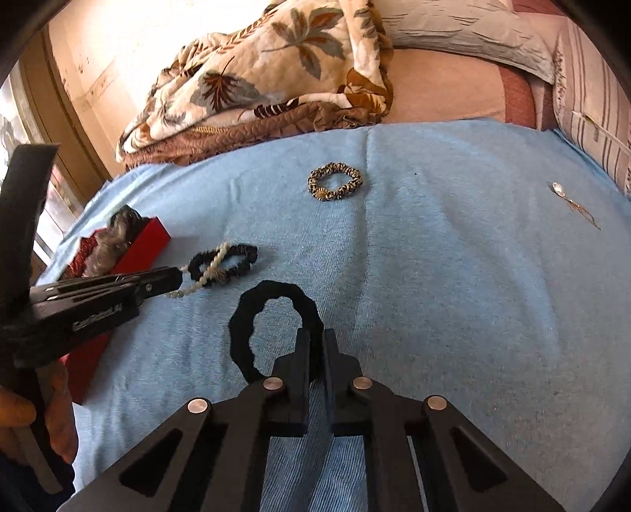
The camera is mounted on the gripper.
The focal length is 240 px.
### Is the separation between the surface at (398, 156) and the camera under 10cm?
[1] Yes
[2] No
[2] No

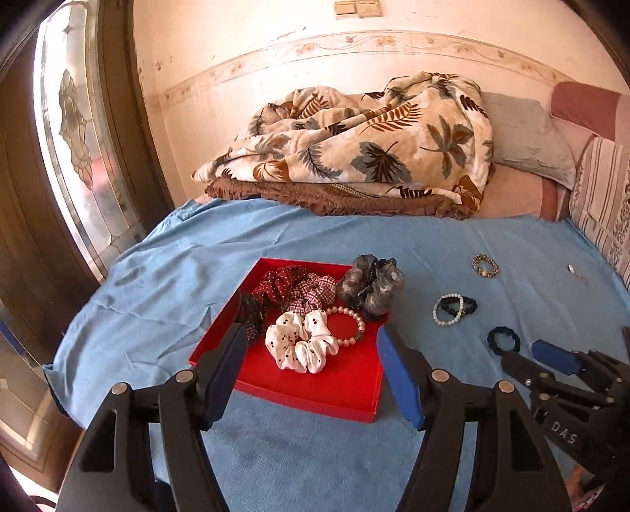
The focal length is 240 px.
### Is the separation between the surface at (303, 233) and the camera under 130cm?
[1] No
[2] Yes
[2] Yes

